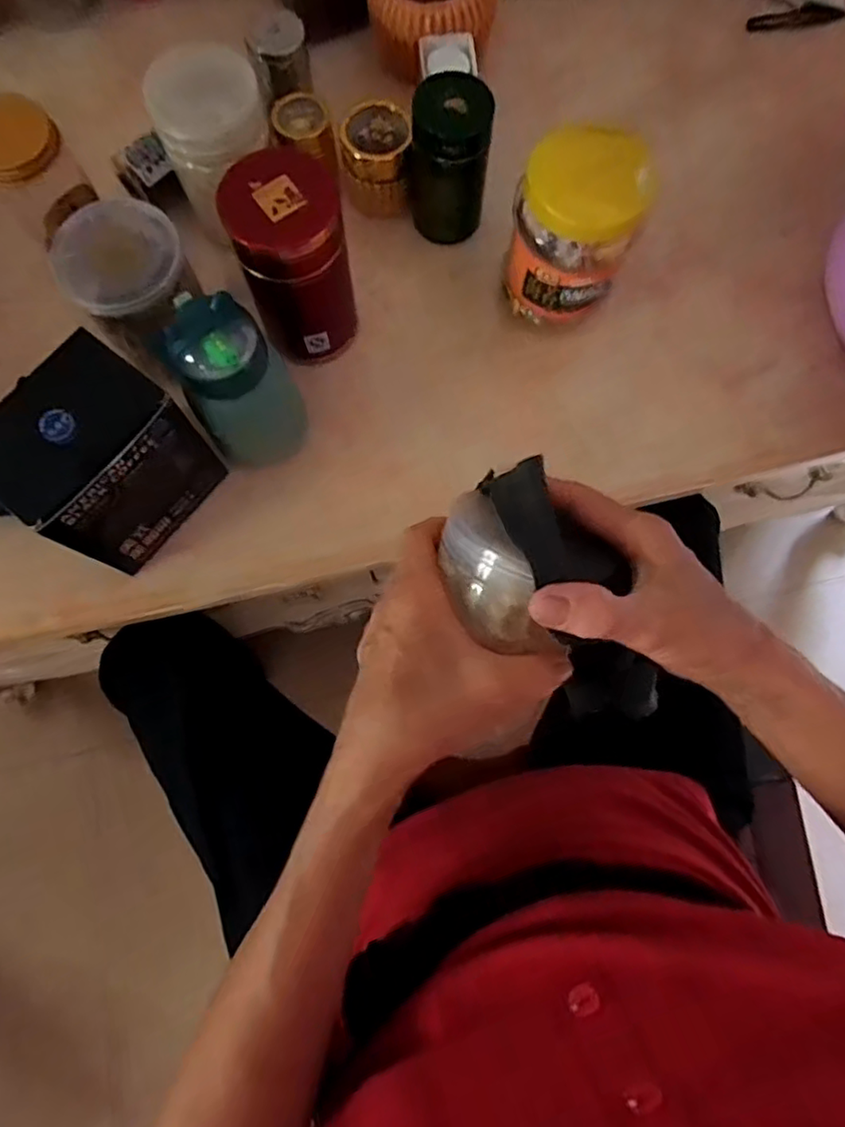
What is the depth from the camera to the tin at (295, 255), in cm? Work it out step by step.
Edges: (255, 152), (340, 354)
Physical size parallel to the image plane ≈ 16.7 cm
Size in pixels = √((340 - 255)² + (354 - 152)²) = 219 px
Focal length ≈ 610 px
Distance = focal length · physical size / size in pixels = 610 · 16.7 / 219 = 46.5 cm
